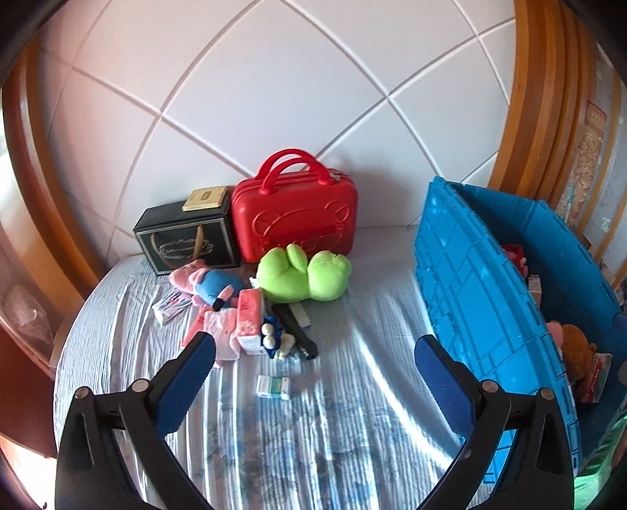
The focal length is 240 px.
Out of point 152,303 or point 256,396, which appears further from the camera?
point 152,303

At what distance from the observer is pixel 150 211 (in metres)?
0.562

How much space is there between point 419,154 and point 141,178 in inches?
32.75

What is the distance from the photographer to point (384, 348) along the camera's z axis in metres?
0.487

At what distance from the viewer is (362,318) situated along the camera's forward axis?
0.542m

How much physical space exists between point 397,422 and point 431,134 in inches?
29.43

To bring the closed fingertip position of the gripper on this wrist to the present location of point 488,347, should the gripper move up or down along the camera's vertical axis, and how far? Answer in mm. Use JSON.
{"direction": "down", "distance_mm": 78}

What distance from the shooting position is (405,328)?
20.37 inches

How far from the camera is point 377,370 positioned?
447 millimetres

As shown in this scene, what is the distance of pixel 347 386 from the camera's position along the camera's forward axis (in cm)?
42.9

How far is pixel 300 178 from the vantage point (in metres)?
0.529

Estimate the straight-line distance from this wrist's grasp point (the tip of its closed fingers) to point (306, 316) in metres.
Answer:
0.405

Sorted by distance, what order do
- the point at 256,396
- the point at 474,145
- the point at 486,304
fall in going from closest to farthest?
the point at 486,304, the point at 256,396, the point at 474,145

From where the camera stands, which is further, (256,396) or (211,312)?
(211,312)

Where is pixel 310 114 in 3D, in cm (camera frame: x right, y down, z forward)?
(-0.5, -37.9, 52.0)

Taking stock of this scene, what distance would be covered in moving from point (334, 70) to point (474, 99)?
1.507 feet

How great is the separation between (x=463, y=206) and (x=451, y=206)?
0.027 meters

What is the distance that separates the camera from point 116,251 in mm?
681

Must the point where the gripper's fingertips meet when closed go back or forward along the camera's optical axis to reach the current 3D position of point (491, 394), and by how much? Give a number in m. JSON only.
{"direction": "back", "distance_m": 0.072}

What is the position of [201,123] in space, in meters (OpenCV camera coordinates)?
(-0.281, -0.359, 0.483)

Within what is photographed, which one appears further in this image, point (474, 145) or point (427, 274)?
point (474, 145)

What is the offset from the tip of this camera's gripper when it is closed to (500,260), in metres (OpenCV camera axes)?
(0.255, -0.042, 0.125)

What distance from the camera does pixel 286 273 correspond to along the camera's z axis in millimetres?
496

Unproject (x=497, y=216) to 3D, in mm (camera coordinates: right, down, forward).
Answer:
(466, -125, 470)

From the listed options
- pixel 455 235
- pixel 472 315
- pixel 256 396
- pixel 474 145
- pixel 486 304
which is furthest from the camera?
pixel 474 145

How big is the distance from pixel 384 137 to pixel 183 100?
0.542 metres

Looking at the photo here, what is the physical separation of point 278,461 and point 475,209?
2.184ft
